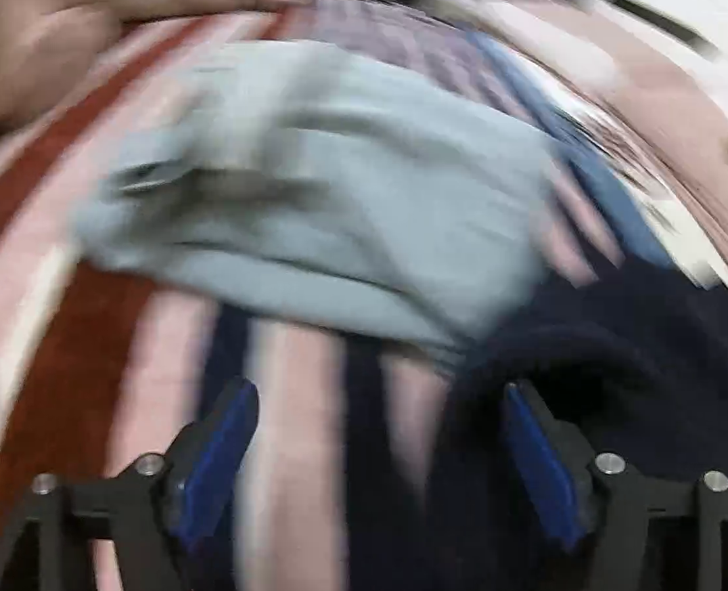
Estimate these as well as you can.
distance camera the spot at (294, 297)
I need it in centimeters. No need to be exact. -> 22 cm.
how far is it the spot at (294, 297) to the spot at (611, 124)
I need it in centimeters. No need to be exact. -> 68 cm.
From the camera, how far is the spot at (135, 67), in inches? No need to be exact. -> 17 in.
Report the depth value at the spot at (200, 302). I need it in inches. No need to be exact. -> 9 in.
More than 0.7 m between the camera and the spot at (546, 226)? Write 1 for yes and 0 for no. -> 0
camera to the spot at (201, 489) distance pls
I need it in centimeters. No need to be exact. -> 7 cm.
